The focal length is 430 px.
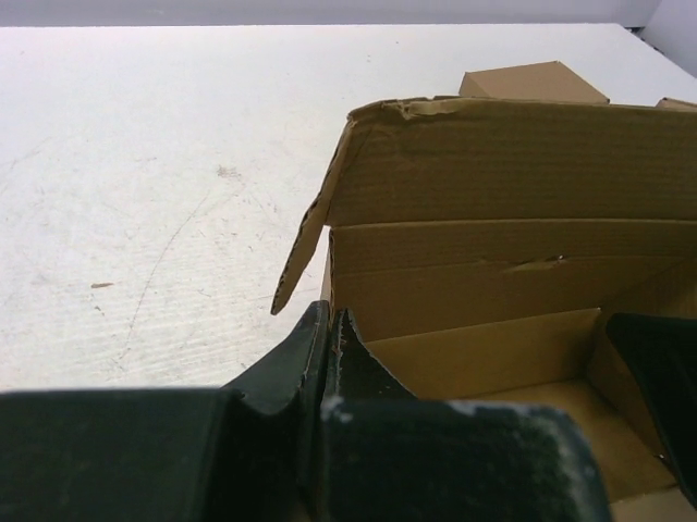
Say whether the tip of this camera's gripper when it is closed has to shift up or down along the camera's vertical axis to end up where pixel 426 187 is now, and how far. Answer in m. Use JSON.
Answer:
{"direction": "up", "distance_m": 0.041}

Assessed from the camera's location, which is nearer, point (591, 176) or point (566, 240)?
point (591, 176)

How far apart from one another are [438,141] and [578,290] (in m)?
0.131

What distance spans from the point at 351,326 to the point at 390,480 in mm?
89

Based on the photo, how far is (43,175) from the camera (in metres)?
0.322

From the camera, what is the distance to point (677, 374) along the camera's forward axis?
169 millimetres

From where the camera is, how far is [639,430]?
22.7 cm

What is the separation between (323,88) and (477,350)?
1.087 ft

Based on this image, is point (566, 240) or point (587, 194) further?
point (566, 240)

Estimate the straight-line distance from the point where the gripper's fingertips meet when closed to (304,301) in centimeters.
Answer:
13.2

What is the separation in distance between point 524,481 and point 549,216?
0.452 feet

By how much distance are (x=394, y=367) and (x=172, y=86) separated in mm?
359

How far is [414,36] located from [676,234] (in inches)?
18.74

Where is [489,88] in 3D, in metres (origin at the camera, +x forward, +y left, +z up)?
(0.435, -0.147, 0.182)

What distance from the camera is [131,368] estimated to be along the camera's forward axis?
0.239m

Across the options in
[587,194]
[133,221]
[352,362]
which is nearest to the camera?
[352,362]

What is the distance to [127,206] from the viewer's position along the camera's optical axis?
1.027 ft

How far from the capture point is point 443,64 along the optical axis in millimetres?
511

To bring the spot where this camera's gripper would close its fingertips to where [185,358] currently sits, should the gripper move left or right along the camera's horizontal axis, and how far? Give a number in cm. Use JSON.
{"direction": "left", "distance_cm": 8.8}

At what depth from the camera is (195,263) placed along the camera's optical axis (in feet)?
0.945

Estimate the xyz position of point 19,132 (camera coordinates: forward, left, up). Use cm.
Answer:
(35.0, 27.1, 11.1)

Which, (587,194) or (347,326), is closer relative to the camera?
(347,326)

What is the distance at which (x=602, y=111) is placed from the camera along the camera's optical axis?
114 millimetres

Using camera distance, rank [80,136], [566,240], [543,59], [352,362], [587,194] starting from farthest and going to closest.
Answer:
[543,59], [80,136], [566,240], [587,194], [352,362]

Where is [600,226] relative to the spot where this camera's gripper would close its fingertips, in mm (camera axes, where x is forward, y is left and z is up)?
(9, -100, 32)

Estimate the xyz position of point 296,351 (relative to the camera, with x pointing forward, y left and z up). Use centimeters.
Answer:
(9.9, 1.1, -2.0)

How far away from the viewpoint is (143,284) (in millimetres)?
273
